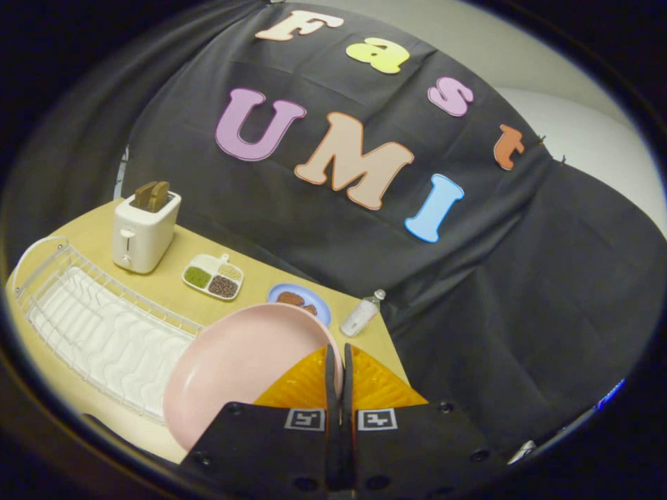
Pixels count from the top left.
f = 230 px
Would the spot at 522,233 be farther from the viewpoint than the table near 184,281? yep
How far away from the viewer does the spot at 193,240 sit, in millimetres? roughly 685 mm
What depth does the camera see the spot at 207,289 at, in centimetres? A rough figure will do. roughly 53 cm
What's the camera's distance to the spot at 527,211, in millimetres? roughly 851 mm
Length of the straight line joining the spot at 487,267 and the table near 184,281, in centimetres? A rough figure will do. roughly 122 cm
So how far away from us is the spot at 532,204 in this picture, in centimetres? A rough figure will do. roughly 82 cm
